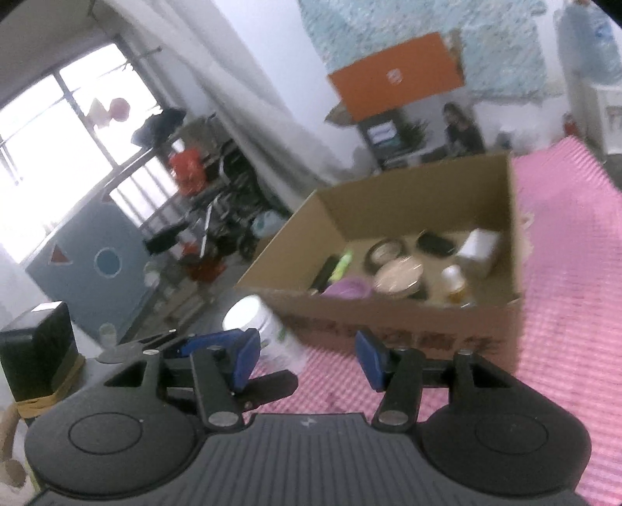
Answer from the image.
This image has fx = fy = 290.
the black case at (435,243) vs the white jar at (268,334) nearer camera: white jar
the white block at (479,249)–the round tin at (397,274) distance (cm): 10.2
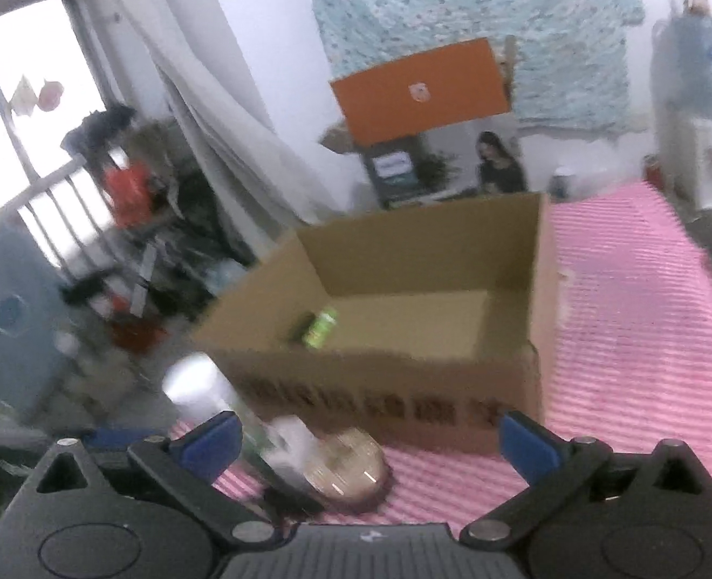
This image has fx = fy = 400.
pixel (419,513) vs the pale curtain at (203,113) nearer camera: pixel (419,513)
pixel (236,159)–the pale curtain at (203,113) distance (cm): 20.7
